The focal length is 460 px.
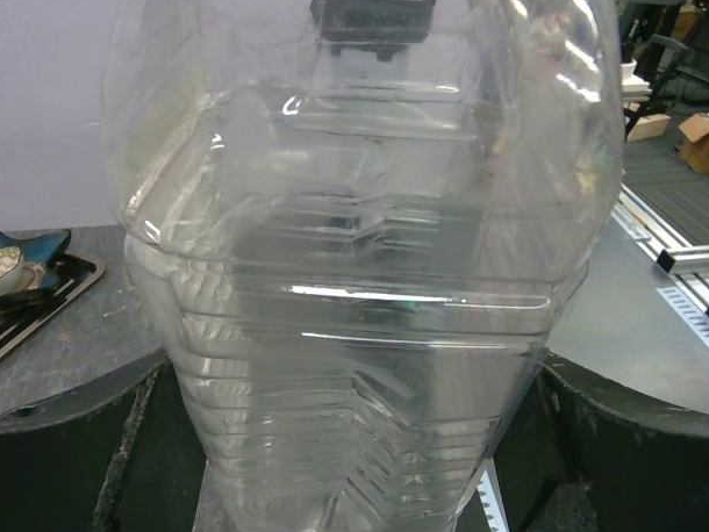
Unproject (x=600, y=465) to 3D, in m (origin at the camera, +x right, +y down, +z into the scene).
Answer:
(0.040, 0.032, 0.073)

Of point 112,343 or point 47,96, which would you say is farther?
point 47,96

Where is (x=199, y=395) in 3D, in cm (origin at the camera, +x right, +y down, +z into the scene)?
(-3.4, 2.8, 9.8)

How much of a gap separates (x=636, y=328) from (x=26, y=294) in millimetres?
846

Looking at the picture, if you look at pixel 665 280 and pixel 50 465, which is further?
pixel 665 280

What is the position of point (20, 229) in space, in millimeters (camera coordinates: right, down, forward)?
(-617, -68, 835)

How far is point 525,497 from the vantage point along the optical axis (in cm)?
10.5

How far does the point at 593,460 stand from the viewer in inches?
2.95

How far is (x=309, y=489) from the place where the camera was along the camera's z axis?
10.7 centimetres

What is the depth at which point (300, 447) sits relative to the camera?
0.101 meters

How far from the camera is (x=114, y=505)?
0.258 feet

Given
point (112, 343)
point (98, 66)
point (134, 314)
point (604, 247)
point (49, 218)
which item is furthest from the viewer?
point (49, 218)

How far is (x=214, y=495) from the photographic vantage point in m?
0.443

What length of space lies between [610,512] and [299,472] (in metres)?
0.064

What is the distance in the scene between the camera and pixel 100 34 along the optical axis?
2.153 feet

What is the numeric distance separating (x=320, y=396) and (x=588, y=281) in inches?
27.29

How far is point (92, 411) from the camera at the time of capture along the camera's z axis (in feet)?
0.249

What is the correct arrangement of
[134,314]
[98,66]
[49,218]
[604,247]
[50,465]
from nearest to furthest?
[50,465]
[134,314]
[98,66]
[604,247]
[49,218]

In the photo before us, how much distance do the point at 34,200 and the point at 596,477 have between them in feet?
3.166

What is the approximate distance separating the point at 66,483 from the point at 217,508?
0.429 meters

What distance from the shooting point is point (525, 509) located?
4.12 inches

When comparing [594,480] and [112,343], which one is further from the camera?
[112,343]

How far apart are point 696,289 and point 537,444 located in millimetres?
742
